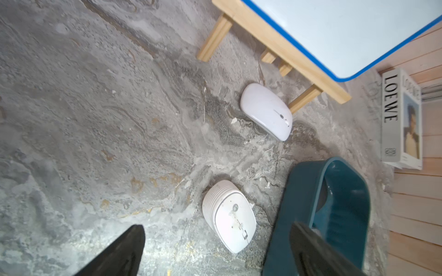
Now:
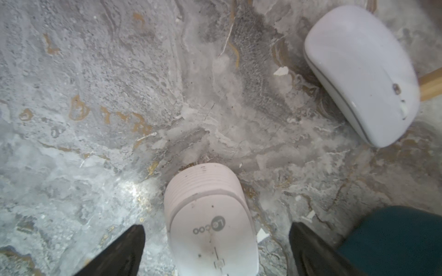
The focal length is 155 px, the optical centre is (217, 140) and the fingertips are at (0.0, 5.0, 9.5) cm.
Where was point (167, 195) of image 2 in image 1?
[205, 208]
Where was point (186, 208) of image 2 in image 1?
[220, 208]
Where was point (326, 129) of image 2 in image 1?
[261, 140]
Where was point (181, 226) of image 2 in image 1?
[221, 216]
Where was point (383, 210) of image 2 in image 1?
[294, 167]
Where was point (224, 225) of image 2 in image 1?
[238, 207]
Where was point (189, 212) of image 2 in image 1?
[222, 209]
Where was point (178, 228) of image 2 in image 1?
[220, 218]
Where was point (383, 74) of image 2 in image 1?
[274, 111]
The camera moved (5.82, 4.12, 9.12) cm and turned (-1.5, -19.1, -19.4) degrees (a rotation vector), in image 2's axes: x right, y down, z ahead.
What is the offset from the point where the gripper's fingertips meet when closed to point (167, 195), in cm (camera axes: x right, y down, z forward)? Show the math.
Same point in image 1: (205, 208)
Lens distortion: small
Without the rotation = (205, 208) rotated by (1.5, 19.1, 19.4) degrees = (235, 205)
Shift in x = 235 − 167 = 68 px
Pixels from centre = 235 − 217 = 18 px
Depth = (focal length × move right − pixels from centre × move ahead) / shift = (155 × 5.82 − 18 × 9.12) / 68 = (902.1 − 164.16) / 68 = 737.94 / 68 = 10.9 cm
Right of the camera ≈ -3.5 cm
Down from the camera ≈ 3.6 cm
From the fingertips = (right, down, depth) − fingertips = (-3.5, 3.6, 10.9) − (0.0, 5.0, 9.5) = (-3.5, -1.4, 1.4) cm
Is that point where the fingertips would close? no
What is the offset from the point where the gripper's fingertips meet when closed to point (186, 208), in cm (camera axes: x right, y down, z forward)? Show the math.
Same point in image 1: (220, 208)
Lens distortion: small
Without the rotation = (220, 208) rotated by (1.5, 19.1, 19.4) degrees = (249, 212)
Shift in x = 249 − 186 = 63 px
Pixels from centre = 249 − 217 = 32 px
Depth = (focal length × move right − pixels from centre × move ahead) / shift = (155 × 5.82 − 32 × 9.12) / 63 = (902.1 − 291.84) / 63 = 610.26 / 63 = 9.7 cm
Right of the camera ≈ -1.9 cm
Down from the camera ≈ 4.0 cm
From the fingertips = (right, down, depth) − fingertips = (-1.9, 4.0, 9.7) − (0.0, 5.0, 9.5) = (-1.9, -1.0, 0.2) cm
Is that point where the fingertips would close? maybe
